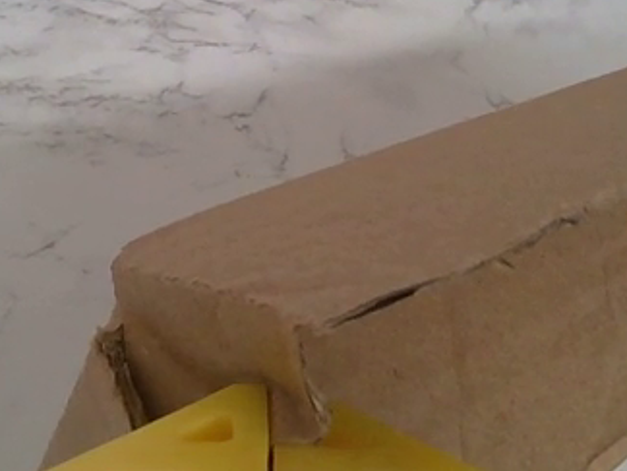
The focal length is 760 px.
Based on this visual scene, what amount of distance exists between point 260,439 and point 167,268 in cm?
2.9

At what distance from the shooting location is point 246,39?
0.36m

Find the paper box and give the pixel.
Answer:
(560, 262)

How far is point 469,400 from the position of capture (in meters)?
0.12

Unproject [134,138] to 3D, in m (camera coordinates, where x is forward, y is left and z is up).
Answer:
(0.309, 0.074, 0.040)

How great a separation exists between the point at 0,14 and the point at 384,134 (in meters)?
0.18

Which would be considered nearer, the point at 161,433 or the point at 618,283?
the point at 161,433

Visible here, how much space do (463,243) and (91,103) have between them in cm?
24.5

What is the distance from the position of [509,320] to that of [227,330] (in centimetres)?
5.3

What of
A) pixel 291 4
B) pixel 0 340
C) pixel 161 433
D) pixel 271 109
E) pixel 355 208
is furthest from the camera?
pixel 291 4

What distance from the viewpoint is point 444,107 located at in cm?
38.8

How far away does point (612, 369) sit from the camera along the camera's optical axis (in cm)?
14.4

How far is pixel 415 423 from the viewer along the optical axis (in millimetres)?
114

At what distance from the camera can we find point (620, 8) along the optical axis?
1.635 ft

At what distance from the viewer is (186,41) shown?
1.132ft

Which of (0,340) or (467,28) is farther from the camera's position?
(467,28)

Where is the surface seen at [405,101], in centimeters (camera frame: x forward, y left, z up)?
(37.9, -4.5, 6.7)

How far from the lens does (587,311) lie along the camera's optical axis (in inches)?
5.32
